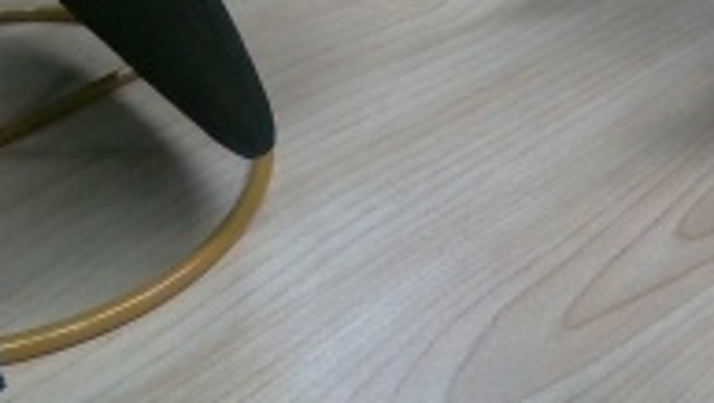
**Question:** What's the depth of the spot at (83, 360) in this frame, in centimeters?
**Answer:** Depth: 17.0 centimeters.

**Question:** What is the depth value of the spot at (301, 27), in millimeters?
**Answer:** Maybe 289 millimeters.

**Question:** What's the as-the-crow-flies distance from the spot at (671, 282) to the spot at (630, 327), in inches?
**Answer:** 0.8 inches or so.

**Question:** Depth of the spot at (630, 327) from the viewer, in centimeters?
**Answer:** I'd say 19.1 centimeters.

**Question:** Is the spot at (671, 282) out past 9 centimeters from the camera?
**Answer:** yes

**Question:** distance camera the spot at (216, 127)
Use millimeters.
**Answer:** Close to 183 millimeters.

